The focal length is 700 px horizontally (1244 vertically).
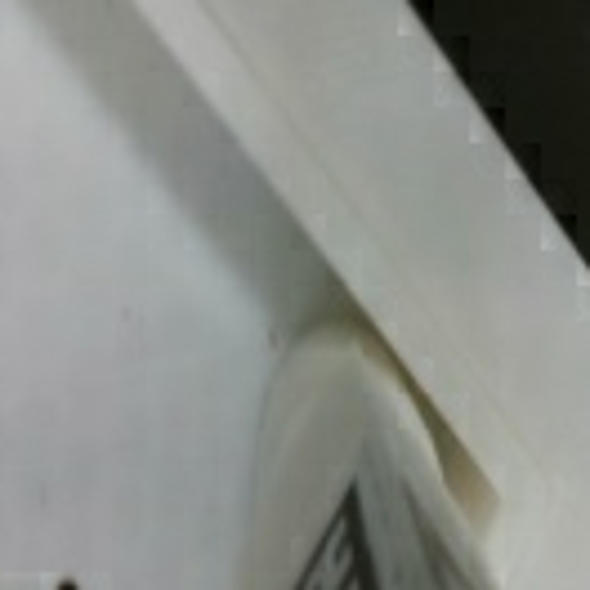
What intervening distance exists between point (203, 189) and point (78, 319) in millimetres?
28

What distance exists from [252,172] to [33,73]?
0.041m

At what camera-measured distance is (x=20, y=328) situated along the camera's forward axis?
0.139m

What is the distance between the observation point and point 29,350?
0.139 m

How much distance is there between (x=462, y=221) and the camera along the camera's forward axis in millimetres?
116

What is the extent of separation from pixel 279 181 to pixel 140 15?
3.8 centimetres

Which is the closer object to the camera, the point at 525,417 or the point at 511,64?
the point at 525,417

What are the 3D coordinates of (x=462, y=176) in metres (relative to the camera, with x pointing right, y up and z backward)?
(0.028, 0.011, -0.115)

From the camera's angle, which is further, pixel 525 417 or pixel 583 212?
pixel 583 212

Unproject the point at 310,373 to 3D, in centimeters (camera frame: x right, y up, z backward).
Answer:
(0.3, -0.8, -12.9)

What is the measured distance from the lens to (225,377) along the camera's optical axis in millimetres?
142

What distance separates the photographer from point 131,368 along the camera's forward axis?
14.1 cm

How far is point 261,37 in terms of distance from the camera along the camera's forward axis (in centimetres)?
11.1

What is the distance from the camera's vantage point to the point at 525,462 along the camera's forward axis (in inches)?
4.80

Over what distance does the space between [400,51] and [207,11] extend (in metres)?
0.031

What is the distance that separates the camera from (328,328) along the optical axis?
13.9cm

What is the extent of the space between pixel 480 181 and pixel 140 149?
0.064m

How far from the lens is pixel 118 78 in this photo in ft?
0.442

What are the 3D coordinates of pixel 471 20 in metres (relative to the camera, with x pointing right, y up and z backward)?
(0.035, 0.031, -0.140)

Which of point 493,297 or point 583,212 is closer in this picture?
point 493,297

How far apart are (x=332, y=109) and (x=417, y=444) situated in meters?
0.034
